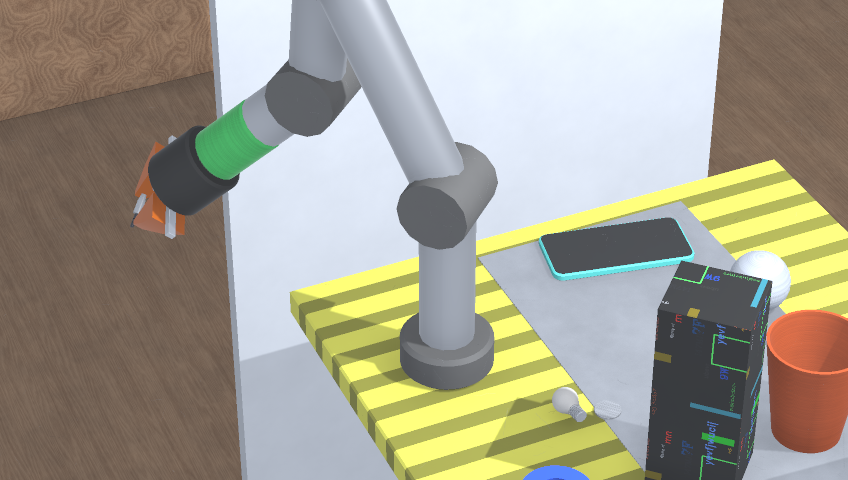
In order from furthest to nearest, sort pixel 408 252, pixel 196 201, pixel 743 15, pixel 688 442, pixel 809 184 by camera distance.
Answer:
pixel 743 15 > pixel 809 184 > pixel 408 252 > pixel 196 201 > pixel 688 442

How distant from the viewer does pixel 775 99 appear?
3702mm

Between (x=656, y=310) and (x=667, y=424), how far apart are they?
255 mm

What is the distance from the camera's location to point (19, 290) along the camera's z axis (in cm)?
329.8

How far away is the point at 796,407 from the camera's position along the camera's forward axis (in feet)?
6.357

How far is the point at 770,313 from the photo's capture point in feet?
6.990

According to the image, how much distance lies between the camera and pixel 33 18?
11.710 ft

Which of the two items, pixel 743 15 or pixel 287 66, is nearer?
pixel 287 66

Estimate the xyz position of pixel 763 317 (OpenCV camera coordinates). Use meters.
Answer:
(0.281, 0.064, 1.855)

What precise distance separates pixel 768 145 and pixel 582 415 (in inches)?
66.13

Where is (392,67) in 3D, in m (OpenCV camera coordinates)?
(-0.026, -0.145, 1.885)

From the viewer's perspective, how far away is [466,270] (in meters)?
1.988

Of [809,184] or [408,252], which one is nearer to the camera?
[408,252]

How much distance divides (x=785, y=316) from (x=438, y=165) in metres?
0.334

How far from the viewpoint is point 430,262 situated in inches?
77.99

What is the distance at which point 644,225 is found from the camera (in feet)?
7.316

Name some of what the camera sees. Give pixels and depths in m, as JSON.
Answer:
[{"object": "coin", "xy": [607, 409], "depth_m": 2.017}, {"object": "box", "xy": [706, 374], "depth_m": 1.849}]

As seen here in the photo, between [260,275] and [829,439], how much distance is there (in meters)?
0.650
